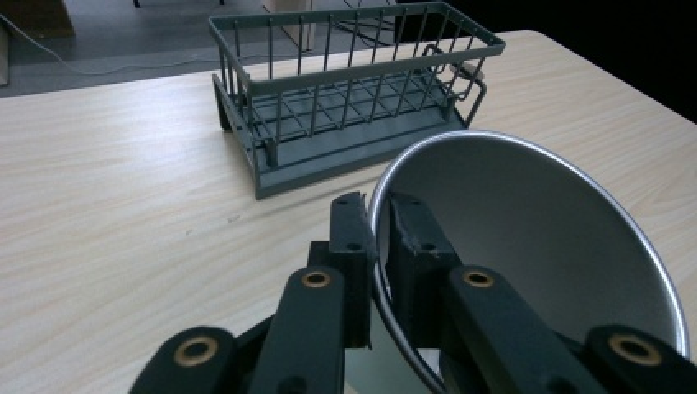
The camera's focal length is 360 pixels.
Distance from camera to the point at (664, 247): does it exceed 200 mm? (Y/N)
Y
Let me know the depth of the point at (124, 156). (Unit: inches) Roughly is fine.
11
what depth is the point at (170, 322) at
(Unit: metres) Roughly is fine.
0.21
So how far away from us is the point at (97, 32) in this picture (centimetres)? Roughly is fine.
158
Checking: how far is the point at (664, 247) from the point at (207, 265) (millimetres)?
390
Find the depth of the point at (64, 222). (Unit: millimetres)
243
